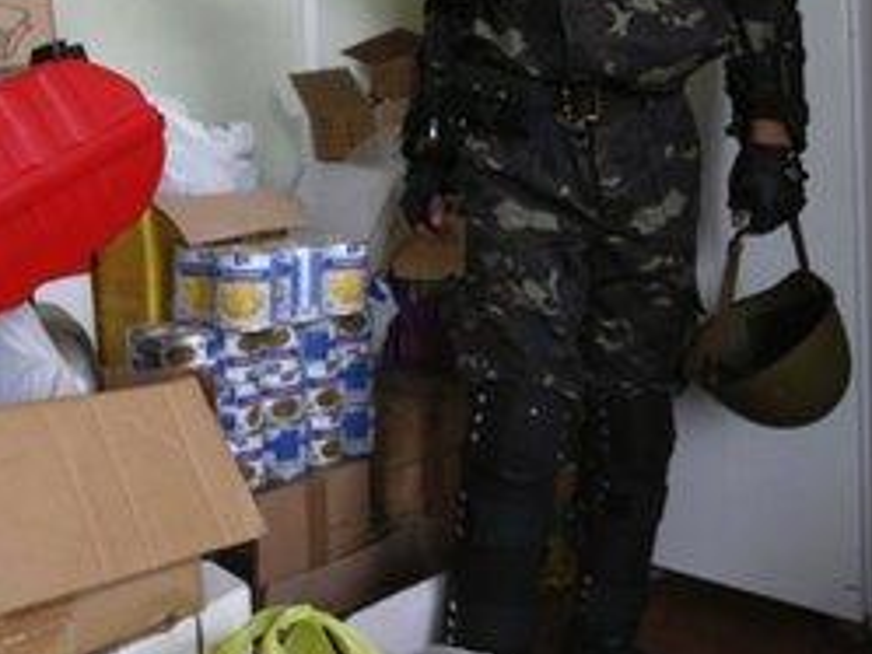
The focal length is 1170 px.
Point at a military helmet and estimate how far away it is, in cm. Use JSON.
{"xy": [775, 347], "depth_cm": 197.0}
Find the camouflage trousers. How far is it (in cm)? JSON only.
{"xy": [569, 354], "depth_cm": 173.7}
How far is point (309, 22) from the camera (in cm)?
255.2
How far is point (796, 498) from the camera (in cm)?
204.8
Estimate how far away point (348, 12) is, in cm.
267.2
